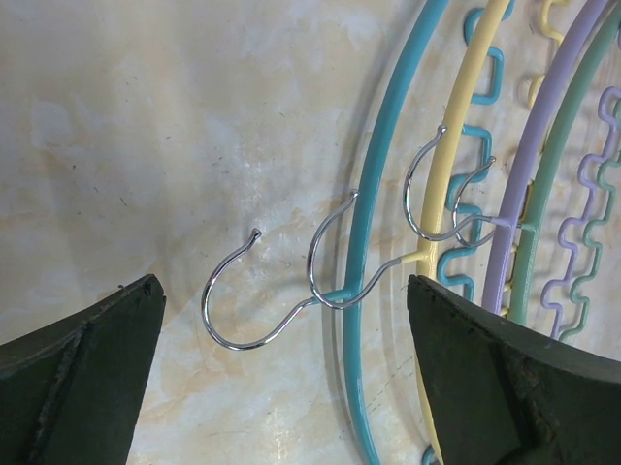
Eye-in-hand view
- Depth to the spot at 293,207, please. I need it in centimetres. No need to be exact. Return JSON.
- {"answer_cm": 21}
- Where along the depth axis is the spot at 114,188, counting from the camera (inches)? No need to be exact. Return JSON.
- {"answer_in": 6}
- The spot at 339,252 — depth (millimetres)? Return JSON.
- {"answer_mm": 226}
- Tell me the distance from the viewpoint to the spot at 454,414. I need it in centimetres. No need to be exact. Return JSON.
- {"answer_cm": 11}
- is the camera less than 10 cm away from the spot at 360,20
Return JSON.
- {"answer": false}
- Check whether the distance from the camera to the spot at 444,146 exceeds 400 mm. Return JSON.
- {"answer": false}
